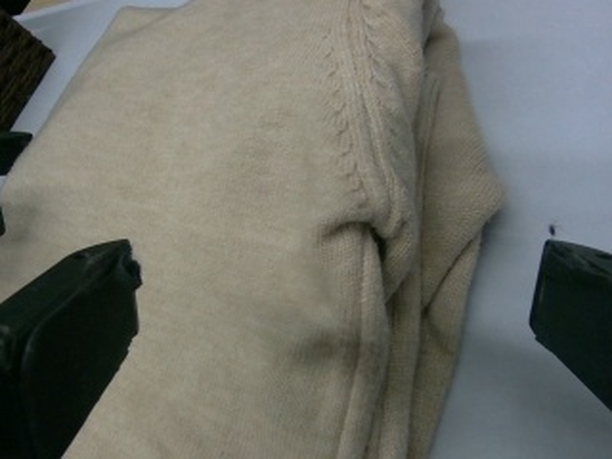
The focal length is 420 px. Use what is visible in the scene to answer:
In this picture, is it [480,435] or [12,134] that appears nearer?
[480,435]

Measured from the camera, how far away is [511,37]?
0.543 ft

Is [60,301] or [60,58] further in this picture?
[60,58]

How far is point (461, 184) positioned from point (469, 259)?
23 millimetres

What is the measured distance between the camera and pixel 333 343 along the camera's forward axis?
10.3 cm

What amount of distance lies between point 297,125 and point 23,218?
0.13m

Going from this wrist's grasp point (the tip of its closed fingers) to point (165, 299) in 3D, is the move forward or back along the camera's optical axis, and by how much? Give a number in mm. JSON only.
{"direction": "forward", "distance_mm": 26}

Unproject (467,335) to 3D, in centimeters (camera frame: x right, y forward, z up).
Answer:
(4.9, 12.8, -3.3)

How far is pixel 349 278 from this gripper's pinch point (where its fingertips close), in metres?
0.01

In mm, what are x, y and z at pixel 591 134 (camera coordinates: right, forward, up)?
(93, 137, 31)

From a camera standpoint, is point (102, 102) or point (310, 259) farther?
point (102, 102)

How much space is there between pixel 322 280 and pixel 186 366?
0.06 metres

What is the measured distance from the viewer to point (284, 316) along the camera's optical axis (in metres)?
0.11

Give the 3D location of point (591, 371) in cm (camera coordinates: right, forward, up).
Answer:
(5.2, 7.6, -2.6)

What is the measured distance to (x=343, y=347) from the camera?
10.2cm

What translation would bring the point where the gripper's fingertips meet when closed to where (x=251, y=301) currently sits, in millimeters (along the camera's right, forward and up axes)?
(-23, 10, -13)

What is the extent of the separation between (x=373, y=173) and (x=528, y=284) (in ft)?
0.21

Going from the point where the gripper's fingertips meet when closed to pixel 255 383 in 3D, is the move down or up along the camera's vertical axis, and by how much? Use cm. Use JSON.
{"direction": "down", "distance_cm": 3.5}

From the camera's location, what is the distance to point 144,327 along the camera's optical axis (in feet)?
0.46

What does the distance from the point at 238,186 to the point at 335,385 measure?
0.218ft

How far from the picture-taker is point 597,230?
4.91 inches

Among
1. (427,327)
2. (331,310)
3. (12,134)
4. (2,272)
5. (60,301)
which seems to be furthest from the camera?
(12,134)

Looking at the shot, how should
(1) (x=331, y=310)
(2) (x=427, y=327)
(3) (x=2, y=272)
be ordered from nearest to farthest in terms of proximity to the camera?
1. (1) (x=331, y=310)
2. (2) (x=427, y=327)
3. (3) (x=2, y=272)

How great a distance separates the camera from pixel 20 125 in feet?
1.12

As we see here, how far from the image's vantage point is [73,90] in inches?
7.36

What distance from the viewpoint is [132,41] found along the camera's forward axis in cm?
18.3

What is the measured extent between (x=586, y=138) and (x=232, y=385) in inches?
5.38
